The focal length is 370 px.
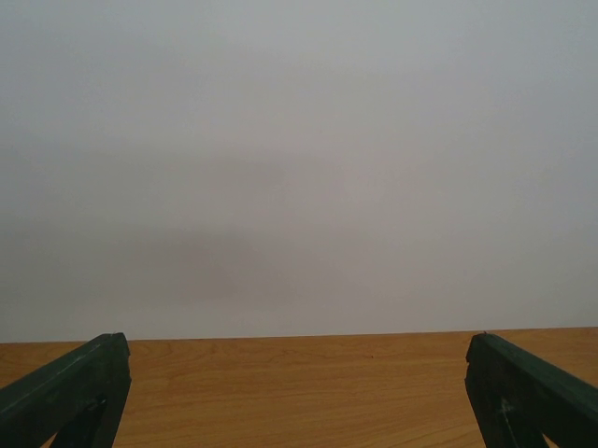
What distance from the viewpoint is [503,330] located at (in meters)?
0.625

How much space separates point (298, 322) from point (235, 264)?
0.482 ft

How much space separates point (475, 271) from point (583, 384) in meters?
0.511

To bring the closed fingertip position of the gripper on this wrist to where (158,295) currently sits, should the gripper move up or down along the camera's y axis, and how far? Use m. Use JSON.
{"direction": "down", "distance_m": 0.056}

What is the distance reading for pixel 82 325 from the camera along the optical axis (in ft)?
1.592

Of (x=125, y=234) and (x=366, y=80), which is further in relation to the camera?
(x=125, y=234)

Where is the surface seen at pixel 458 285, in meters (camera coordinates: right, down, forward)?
(0.243, 0.088, 0.544)

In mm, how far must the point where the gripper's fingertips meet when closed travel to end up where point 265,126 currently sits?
301

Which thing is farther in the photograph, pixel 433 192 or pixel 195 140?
pixel 433 192

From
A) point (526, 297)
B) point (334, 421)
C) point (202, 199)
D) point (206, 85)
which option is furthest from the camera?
point (526, 297)

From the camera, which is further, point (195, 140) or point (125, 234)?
point (125, 234)

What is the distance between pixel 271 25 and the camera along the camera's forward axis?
31.4 cm

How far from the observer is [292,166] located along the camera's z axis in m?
0.393

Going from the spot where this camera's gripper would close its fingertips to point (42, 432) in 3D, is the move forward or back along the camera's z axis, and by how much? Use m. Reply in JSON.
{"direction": "back", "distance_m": 0.031}

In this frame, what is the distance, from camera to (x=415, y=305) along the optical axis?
0.558m

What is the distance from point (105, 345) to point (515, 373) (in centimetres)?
9.0

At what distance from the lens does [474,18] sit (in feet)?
1.094

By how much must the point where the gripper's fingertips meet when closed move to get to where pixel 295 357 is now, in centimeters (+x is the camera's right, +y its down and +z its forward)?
(0.0, 15.6, 43.4)

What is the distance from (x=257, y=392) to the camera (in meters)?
0.478

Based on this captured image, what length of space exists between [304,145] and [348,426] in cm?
35.2

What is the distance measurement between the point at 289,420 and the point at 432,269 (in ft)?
0.913

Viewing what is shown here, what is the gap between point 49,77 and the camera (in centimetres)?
31.4

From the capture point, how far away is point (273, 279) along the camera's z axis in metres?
0.485

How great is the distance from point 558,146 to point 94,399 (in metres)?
0.509

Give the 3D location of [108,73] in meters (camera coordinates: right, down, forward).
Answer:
(-0.164, -0.134, 0.318)

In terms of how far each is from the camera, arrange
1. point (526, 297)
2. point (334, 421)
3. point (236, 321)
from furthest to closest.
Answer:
point (526, 297) > point (236, 321) > point (334, 421)

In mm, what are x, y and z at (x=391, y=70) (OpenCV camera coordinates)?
(92, -149, 348)
